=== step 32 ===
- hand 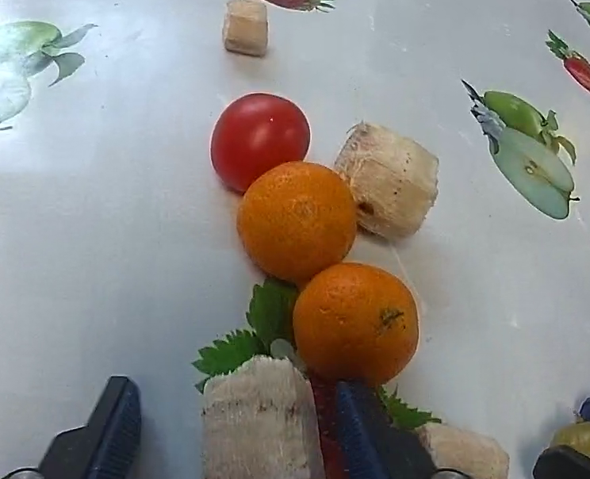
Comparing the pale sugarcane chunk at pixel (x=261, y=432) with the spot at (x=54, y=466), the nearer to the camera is the spot at (x=54, y=466).
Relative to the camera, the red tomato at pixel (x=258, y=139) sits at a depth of 15 centimetres.
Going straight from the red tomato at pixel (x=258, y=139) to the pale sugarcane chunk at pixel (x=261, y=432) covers 9 centimetres.
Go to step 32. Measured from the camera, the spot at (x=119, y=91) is 18 centimetres away.
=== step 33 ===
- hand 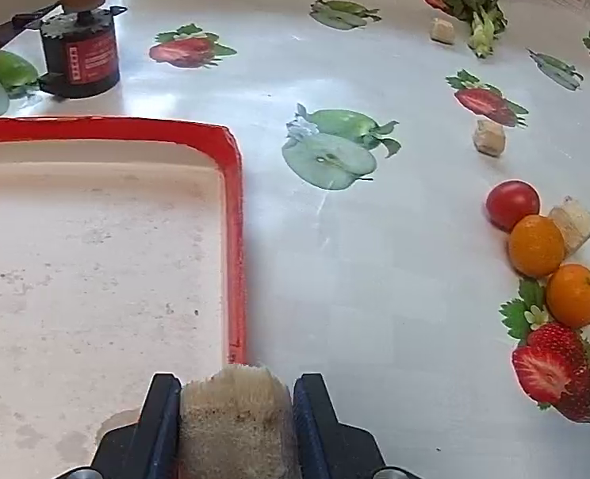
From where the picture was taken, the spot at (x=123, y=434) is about 9 centimetres away.
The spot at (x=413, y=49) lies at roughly 46 centimetres from the camera.
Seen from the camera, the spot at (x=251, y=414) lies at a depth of 10 centimetres.
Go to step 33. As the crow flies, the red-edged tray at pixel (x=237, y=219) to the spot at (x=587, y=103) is 45 centimetres.
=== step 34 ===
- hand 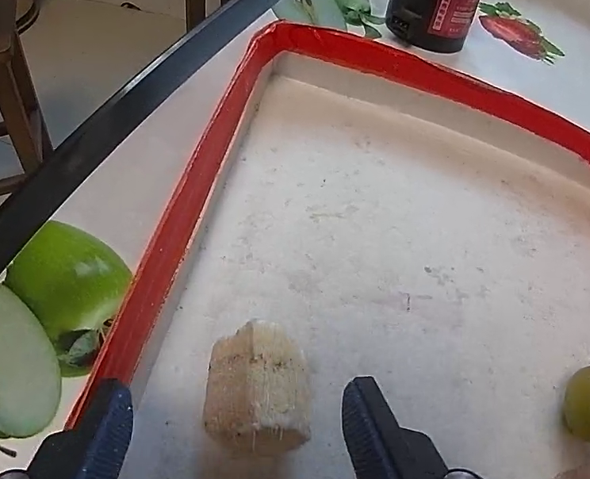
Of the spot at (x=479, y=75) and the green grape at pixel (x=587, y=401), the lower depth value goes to the green grape at pixel (x=587, y=401).
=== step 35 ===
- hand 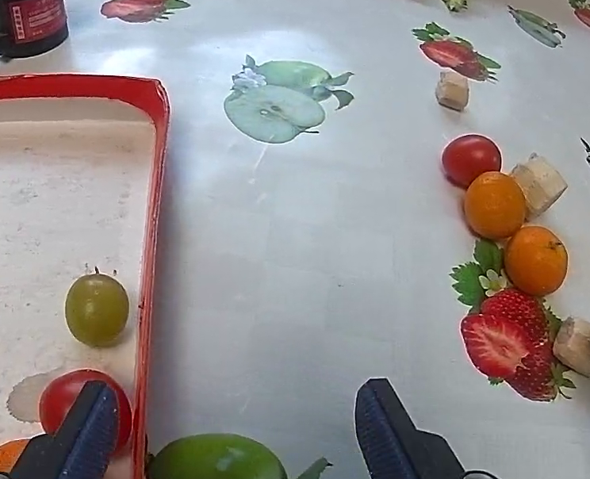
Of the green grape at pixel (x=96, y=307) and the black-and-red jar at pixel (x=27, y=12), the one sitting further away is the black-and-red jar.
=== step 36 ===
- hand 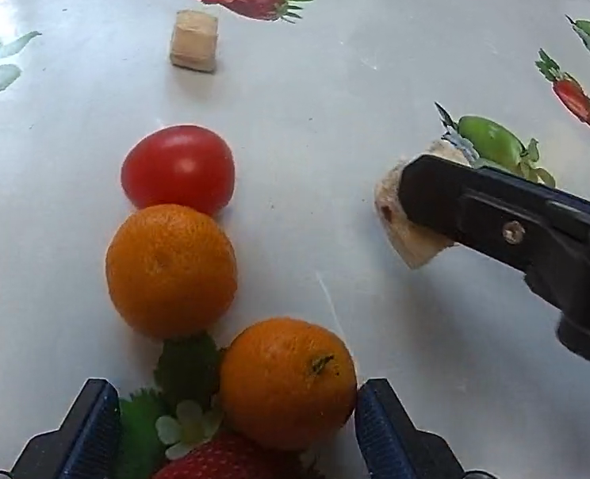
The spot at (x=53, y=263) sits 13 centimetres from the camera.
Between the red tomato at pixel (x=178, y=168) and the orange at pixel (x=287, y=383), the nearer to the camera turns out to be the orange.
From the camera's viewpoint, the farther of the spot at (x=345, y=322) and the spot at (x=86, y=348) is the spot at (x=345, y=322).
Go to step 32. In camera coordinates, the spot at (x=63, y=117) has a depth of 17 centimetres.
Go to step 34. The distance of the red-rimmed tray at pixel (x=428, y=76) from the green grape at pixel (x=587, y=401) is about 16 centimetres.
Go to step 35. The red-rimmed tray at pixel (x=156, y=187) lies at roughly 20 centimetres from the camera.
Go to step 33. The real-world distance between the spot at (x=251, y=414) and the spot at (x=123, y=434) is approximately 3 centimetres.
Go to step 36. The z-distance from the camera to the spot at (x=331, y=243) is 17 centimetres.
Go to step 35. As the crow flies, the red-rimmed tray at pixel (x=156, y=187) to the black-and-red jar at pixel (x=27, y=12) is 20 centimetres.
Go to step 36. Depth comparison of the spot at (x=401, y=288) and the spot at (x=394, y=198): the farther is the spot at (x=401, y=288).
